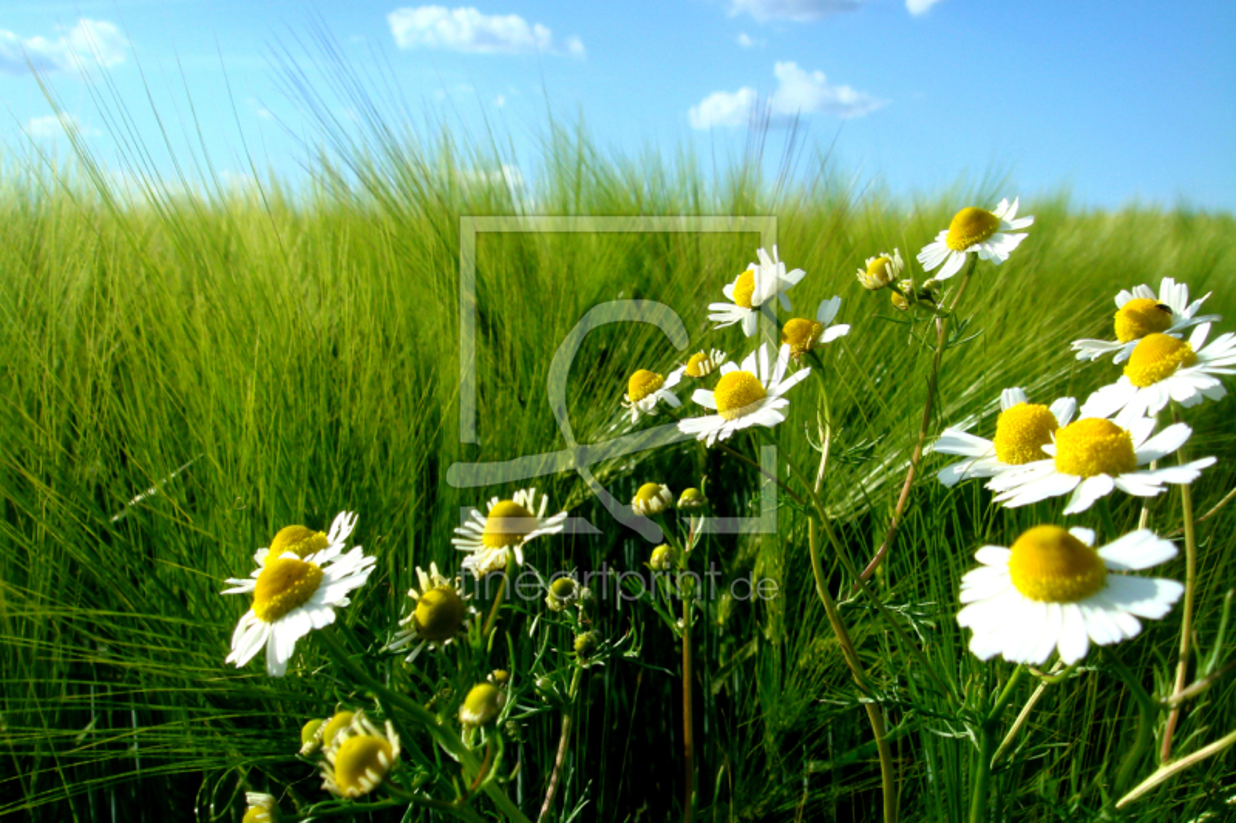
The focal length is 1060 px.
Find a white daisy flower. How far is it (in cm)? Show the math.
Pixel: (1099, 463)
Edge pixels: (988, 485), (1213, 457)
Size in the image = √((1213 − 988)² + (485 − 457)²) = 227 px
True size ≈ 2.6 cm
Distance = focal length × true size ÷ size in the image = 1060 × 2.6 ÷ 227 = 12.1 cm
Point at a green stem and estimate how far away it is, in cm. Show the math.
Pixel: (1184, 610)
Edge pixels: (1165, 762), (1184, 453)
Size in the image = √((1184 − 1165)² + (762 − 453)²) = 310 px
True size ≈ 3.7 cm
Distance = focal length × true size ÷ size in the image = 1060 × 3.7 ÷ 310 = 12.7 cm
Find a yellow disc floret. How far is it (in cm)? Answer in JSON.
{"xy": [1056, 567], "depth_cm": 10.3}
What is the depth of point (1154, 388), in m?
0.138
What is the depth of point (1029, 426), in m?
0.132
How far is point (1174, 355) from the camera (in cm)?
14.1
